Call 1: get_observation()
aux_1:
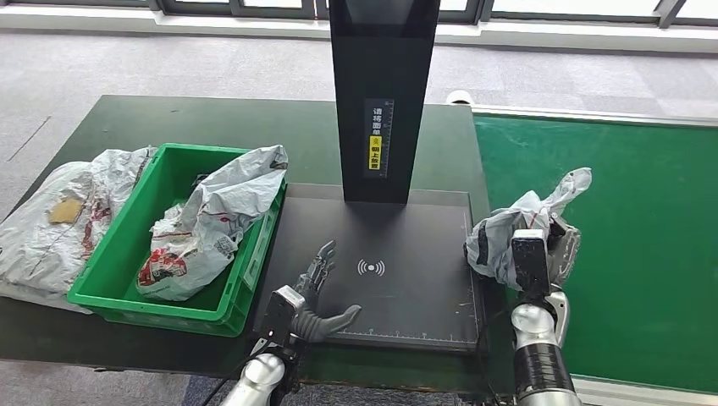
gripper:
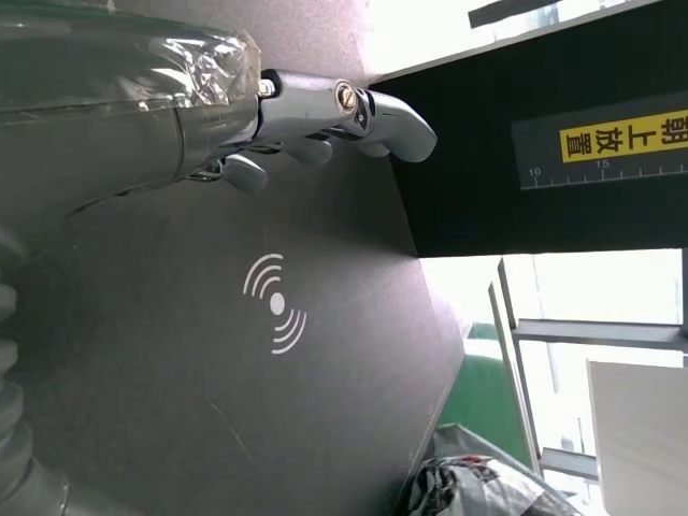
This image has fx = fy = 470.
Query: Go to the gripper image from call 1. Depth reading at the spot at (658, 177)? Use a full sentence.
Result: The estimated depth of the spot at (658, 177) from the camera is 28.0 centimetres.
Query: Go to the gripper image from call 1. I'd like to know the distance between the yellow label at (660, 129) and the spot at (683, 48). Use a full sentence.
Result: The 3D distance between the yellow label at (660, 129) and the spot at (683, 48) comes to 4.1 centimetres.
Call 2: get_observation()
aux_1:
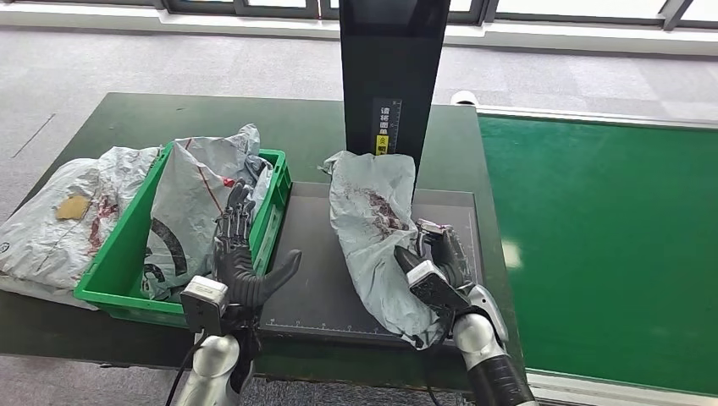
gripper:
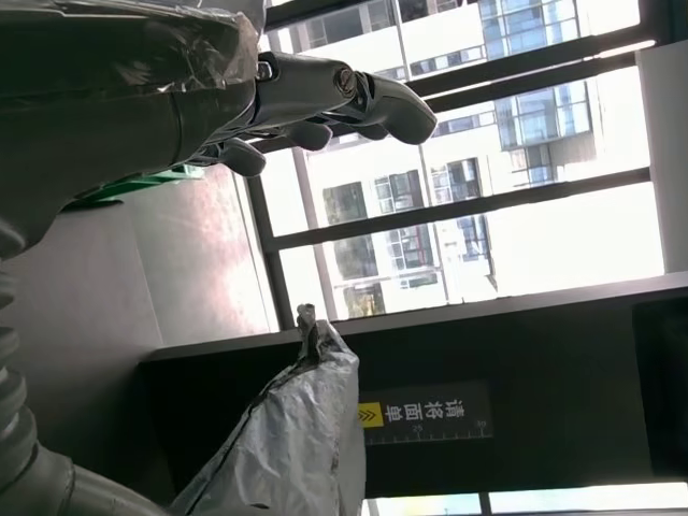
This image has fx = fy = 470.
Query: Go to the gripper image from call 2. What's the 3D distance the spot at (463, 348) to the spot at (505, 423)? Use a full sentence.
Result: Going straight from the spot at (463, 348) to the spot at (505, 423) covers 6.5 centimetres.
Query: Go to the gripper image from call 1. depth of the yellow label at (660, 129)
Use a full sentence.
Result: The yellow label at (660, 129) is at a depth of 26.7 centimetres.
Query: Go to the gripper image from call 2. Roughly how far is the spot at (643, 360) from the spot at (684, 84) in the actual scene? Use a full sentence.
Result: The real-world distance between the spot at (643, 360) and the spot at (684, 84) is approximately 202.4 centimetres.
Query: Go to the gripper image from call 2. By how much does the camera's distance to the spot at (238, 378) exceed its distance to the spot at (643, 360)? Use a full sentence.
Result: Along the optical axis, the spot at (238, 378) lies beyond the spot at (643, 360) by 5.5 centimetres.
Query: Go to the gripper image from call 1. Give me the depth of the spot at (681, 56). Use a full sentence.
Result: The distance between the lens and the spot at (681, 56) is 24.8 centimetres.
